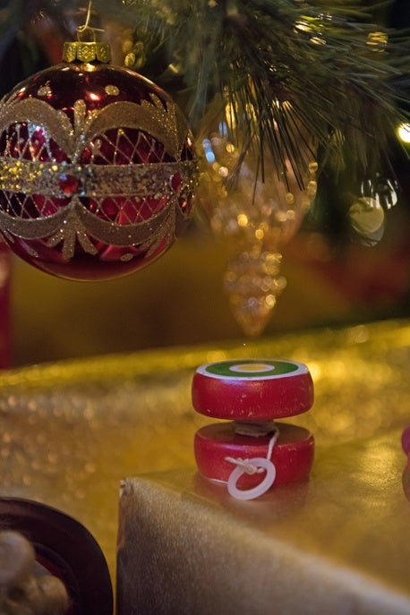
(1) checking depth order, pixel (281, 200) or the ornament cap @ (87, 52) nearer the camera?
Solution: The ornament cap @ (87, 52).
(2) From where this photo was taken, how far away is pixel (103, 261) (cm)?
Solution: 57.5 cm.
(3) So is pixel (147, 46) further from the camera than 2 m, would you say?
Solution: Nope.
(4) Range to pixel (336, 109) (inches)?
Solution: 23.5 in.
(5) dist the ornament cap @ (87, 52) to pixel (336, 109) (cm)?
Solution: 10.7 cm.
